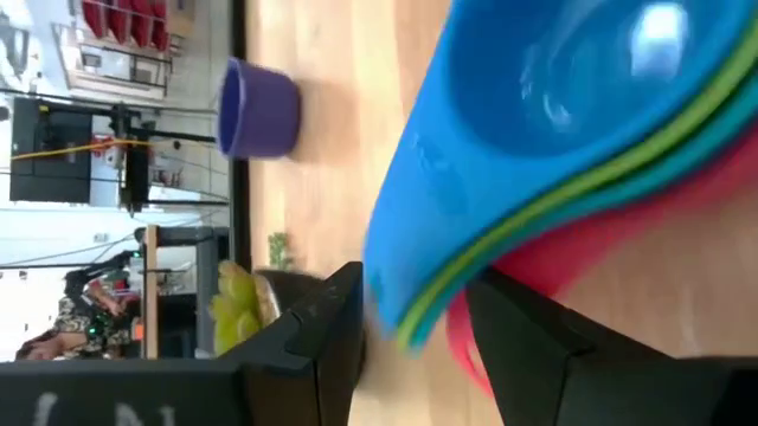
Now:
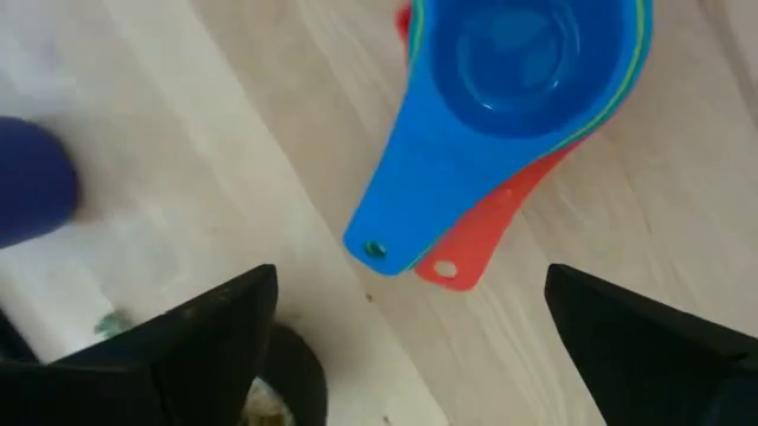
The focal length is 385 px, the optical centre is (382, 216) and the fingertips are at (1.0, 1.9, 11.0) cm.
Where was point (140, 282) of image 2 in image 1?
[300, 217]
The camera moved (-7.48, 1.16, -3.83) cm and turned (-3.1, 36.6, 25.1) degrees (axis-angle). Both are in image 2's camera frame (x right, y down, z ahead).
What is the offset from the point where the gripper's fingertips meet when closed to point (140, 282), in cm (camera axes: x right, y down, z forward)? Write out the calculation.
Same point in image 1: (300, 217)
Lens distortion: small
Without the rotation = (300, 217) rotated by (3.1, -36.6, -25.1) degrees = (-34, 314)
Parallax in x = -34 - 140 = -174 px
Pixels from centre = -34 - 382 = -416 px
Depth = (focal length * move right - pixels from centre * move ahead) / parallax = (385 * (-7.48) - (-416) * (-3.83)) / (-174) = (-2879.8 - 1593.28) / (-174) = -4473.08 / (-174) = 25.7 cm
Right of the camera = (x - centre x) * depth / focal length = (140 - 382) * 25.7 / 385 = -16.2 cm
Down from the camera = (y - centre y) * depth / focal length = (282 - 216) * 25.7 / 385 = 4.4 cm
From the fingertips = (right, down, depth) - fingertips = (-16.2, 4.4, 25.7) - (1.0, 1.9, 11.0) = (-17.2, 2.5, 14.7) cm
Would the fingertips close on that exact spot? no
